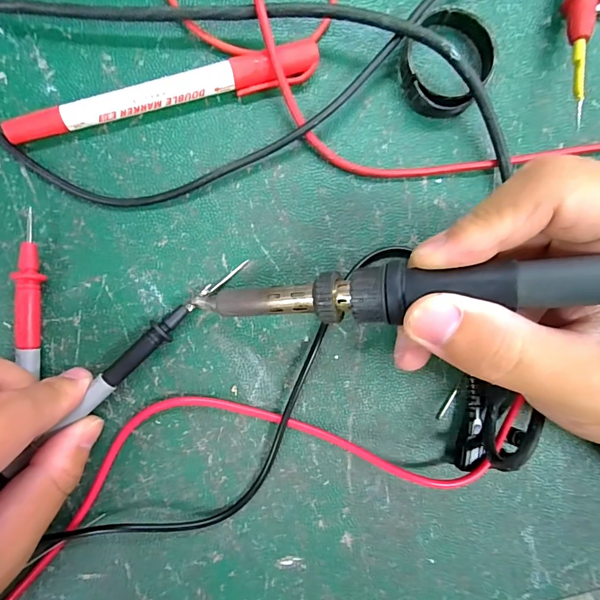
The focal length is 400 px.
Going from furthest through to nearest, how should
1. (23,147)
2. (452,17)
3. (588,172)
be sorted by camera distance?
(452,17), (23,147), (588,172)

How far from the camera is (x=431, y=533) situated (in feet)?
0.63

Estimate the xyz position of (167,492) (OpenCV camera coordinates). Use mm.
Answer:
(-63, 91, 177)

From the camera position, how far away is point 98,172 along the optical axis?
181 millimetres

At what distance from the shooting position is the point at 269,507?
182 millimetres

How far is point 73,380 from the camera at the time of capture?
0.523 feet

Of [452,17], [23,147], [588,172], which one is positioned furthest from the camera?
[452,17]

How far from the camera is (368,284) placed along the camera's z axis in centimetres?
13.9

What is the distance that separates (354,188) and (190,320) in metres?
0.10

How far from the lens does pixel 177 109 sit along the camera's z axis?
186mm

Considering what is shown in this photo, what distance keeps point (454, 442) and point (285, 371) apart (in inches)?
3.58

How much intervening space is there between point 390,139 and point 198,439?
0.555ft

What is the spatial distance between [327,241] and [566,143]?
0.13 metres

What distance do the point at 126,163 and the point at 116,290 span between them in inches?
2.29

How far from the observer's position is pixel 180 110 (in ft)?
0.61

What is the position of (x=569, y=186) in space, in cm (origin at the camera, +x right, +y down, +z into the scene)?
(7.3, -3.0, 11.5)

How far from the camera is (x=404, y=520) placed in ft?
0.63

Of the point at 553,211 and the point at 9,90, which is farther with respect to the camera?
the point at 9,90

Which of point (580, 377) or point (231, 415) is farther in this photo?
point (231, 415)

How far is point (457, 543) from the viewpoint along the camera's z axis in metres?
0.19

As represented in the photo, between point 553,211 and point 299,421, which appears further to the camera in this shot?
point 299,421

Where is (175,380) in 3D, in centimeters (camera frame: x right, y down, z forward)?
(-5.8, 3.8, 18.0)

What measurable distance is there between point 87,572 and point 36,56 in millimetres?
236
